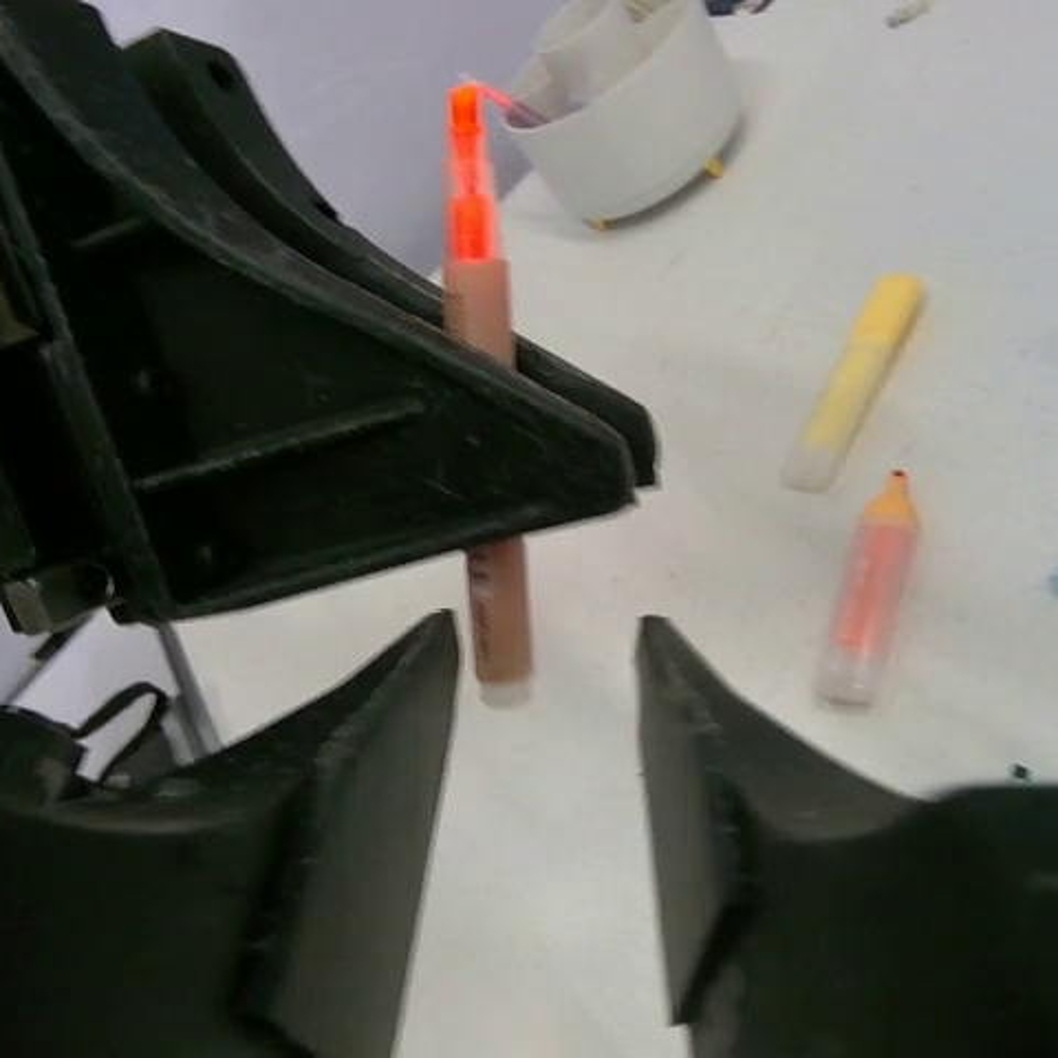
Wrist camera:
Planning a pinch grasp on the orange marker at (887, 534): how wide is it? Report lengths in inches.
0.9 in.
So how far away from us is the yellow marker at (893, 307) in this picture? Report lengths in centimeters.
40.3 cm.
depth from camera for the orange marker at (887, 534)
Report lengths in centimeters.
34.3 cm.
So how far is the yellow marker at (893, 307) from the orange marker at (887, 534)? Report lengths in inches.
4.9 in.
